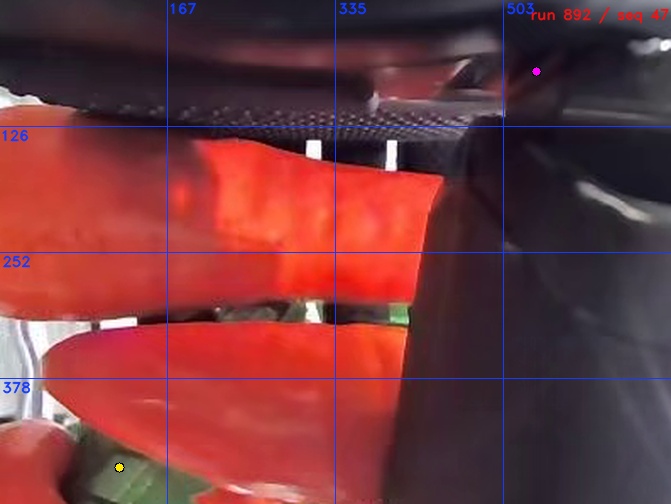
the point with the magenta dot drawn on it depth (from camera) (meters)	0.053
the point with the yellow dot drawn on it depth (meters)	0.092
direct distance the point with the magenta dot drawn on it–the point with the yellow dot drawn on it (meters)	0.092
